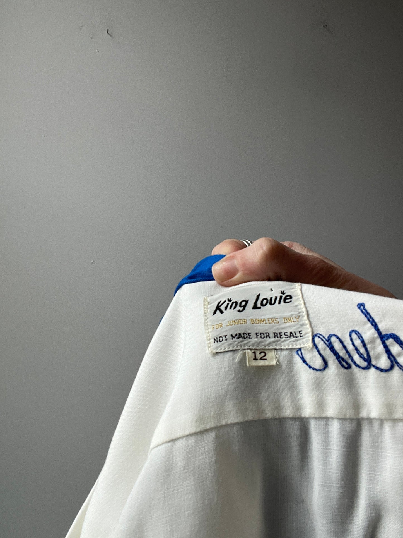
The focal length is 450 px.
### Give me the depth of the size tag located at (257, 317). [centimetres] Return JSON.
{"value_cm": 25}

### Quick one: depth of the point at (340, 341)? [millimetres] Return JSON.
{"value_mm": 238}

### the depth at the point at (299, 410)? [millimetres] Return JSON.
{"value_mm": 229}

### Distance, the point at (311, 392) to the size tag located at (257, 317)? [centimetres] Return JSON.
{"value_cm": 5}

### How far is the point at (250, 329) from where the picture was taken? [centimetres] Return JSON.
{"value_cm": 25}

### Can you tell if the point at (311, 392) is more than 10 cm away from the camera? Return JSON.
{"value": true}

